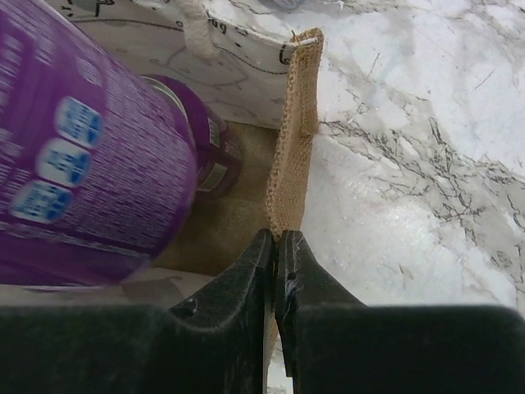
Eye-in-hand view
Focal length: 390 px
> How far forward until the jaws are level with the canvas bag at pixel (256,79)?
7.5 centimeters
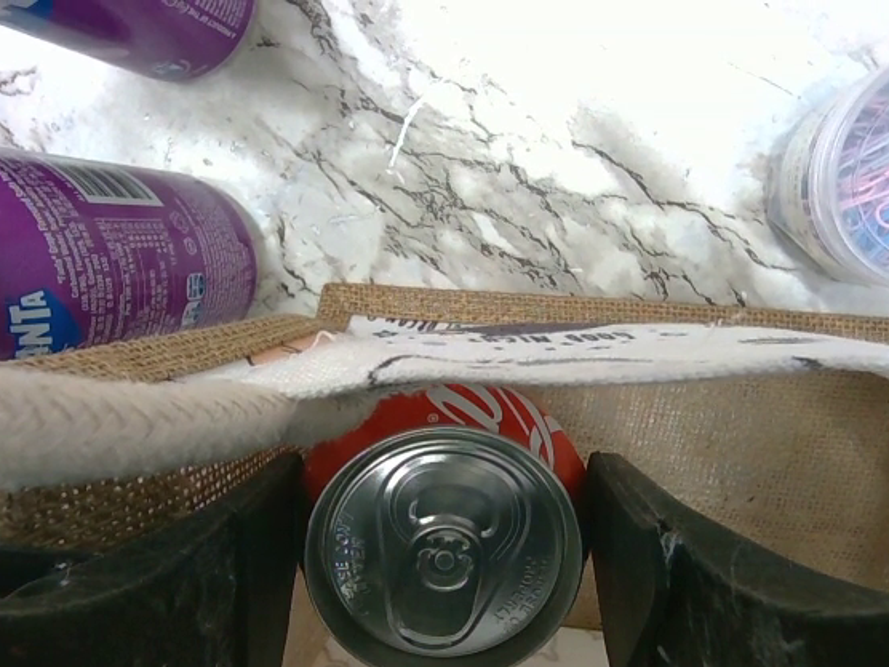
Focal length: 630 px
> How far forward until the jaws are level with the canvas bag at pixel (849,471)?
3.3 centimeters
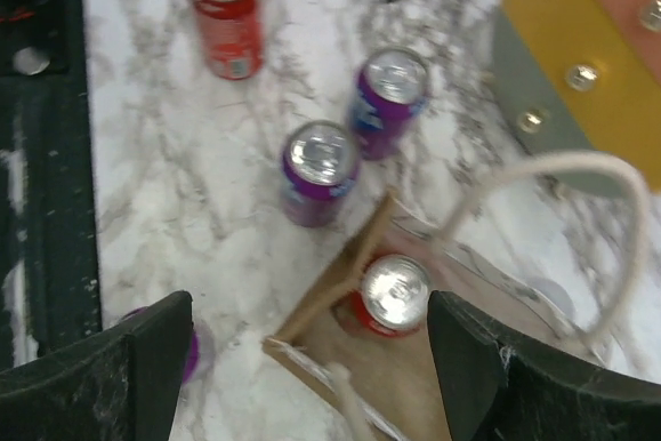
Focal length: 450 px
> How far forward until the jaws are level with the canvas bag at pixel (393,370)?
9.8 centimeters
